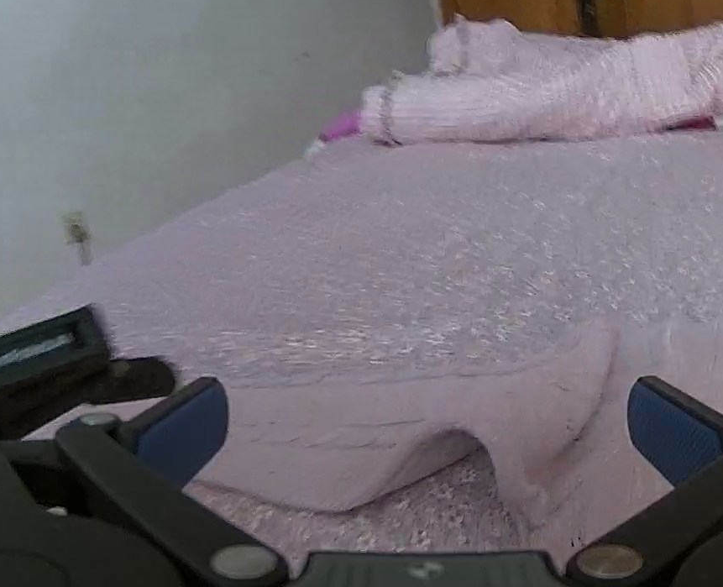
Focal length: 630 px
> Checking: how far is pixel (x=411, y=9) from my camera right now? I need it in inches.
125.2
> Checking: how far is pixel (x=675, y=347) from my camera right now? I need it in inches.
15.1
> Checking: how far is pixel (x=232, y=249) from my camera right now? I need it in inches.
28.6
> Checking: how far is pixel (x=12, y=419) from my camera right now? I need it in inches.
9.1
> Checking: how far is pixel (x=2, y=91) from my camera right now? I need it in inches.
62.0
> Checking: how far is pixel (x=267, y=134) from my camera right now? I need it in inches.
97.8
